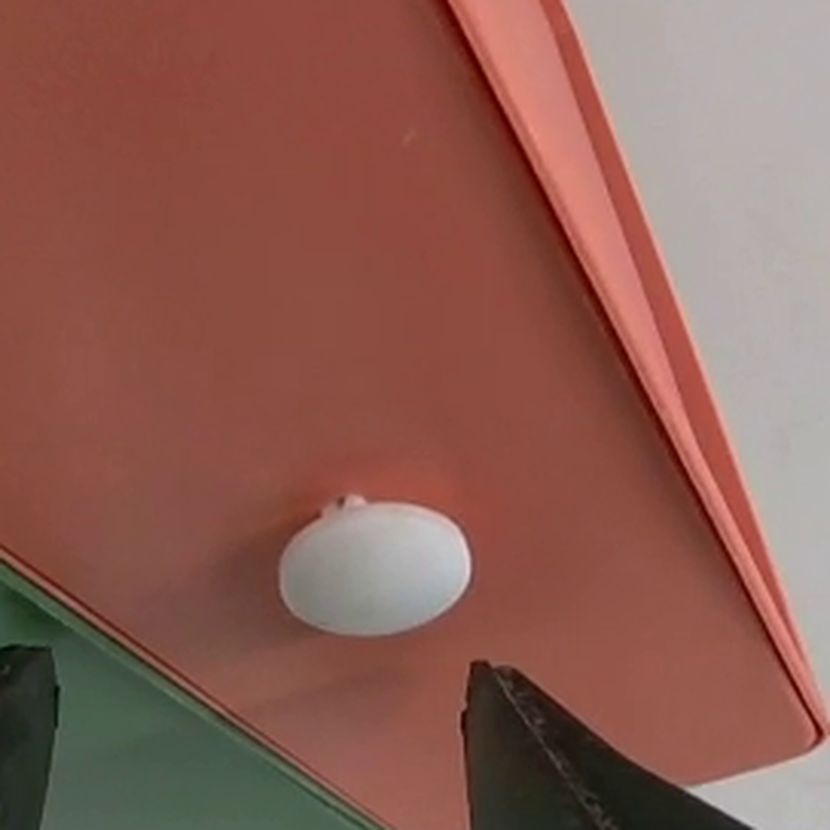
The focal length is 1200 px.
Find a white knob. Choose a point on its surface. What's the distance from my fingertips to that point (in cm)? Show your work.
Where the fingertips would meet: at (250, 686), depth ≈ 14.9 cm
White knob: at (376, 569), depth ≈ 13.5 cm
Forward = object depth − fingertip depth = 13.5 − 14.9 = -1.4 cm
Right of the fingertips ≈ 1.5 cm
Down from the fingertips ≈ -1.5 cm
Total distance = √(forward² + right² + down²) = √((-1.4)² + 1.5² + (-1.5)²) = 2.5 cm
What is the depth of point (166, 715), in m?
0.167
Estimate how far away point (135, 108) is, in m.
0.094
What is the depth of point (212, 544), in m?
0.139
